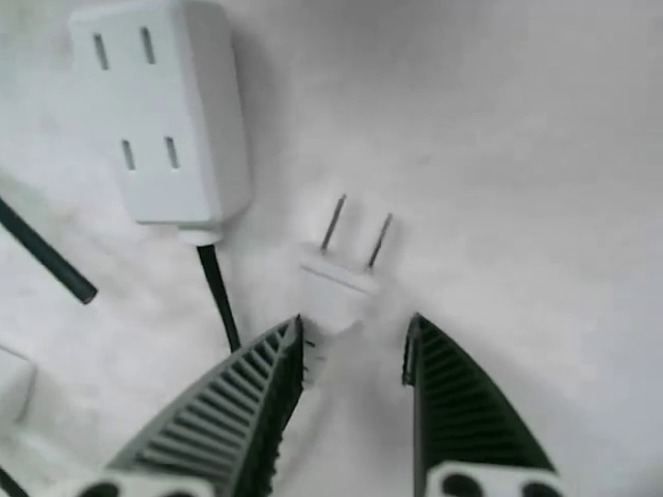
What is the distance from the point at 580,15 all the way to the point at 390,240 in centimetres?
6.7

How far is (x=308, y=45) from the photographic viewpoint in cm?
11.6

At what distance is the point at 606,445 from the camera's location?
0.132 meters

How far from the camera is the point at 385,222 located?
0.125m

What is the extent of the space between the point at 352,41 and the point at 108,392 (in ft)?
0.464

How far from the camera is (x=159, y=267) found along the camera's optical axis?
145mm

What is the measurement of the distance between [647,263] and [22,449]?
0.739 ft

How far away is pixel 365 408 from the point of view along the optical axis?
145mm

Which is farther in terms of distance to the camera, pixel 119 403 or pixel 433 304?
pixel 119 403

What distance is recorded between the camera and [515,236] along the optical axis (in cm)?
11.9

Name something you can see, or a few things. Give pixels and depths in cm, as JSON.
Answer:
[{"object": "white two-prong plug", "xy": [339, 287], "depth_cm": 12.0}, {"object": "white outlet block", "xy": [161, 104], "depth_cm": 10.6}]

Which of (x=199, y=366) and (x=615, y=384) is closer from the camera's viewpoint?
(x=615, y=384)

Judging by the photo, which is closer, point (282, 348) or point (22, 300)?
point (282, 348)

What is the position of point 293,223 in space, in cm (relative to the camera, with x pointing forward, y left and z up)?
(13.1, 1.1, 0.7)

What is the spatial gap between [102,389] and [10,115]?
9.5 cm

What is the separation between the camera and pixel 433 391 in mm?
98

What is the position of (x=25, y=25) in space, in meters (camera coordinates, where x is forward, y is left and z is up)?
(0.132, 0.087, 0.064)

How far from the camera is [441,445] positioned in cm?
8.5
